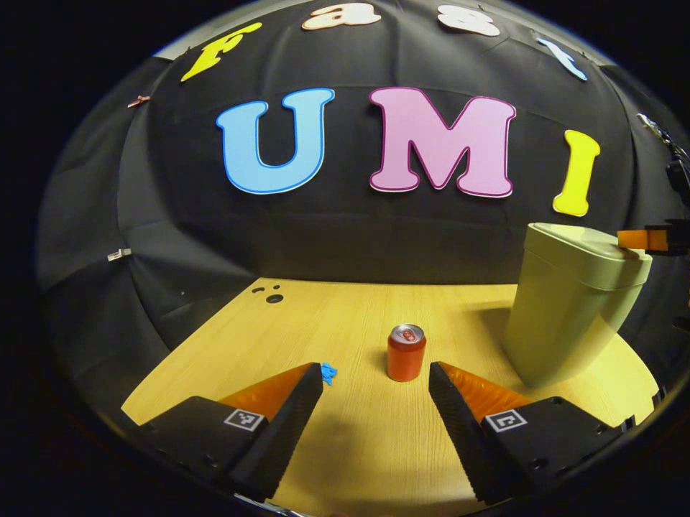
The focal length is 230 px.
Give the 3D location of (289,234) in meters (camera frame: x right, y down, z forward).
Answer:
(-0.161, -0.078, 0.644)

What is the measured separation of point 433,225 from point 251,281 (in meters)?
0.636

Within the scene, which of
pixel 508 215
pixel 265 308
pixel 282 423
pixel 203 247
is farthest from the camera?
pixel 203 247

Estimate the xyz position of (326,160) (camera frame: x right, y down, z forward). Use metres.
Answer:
(-0.051, -0.270, 0.515)

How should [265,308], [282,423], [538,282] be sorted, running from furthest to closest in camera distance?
[265,308] > [538,282] > [282,423]

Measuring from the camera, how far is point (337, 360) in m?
0.408

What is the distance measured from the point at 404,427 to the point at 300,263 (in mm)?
563

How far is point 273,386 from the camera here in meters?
0.111

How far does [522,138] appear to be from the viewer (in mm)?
367

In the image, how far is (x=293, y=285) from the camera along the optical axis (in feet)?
2.427

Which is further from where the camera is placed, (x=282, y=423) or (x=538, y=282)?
(x=538, y=282)

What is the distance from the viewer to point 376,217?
572 millimetres

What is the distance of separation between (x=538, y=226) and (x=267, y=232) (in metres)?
0.655

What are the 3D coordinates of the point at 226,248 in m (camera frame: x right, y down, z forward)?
(-0.400, -0.042, 0.700)

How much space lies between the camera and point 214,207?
0.619 metres

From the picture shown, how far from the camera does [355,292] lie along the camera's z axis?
2.208 feet

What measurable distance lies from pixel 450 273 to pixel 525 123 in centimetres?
54.2

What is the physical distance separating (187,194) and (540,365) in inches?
39.54

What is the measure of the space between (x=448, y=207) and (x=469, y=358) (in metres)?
0.400

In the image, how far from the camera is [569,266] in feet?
0.602

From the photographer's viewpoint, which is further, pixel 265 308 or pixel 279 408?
pixel 265 308

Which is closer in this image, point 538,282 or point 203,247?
point 538,282

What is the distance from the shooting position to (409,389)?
31.7 cm
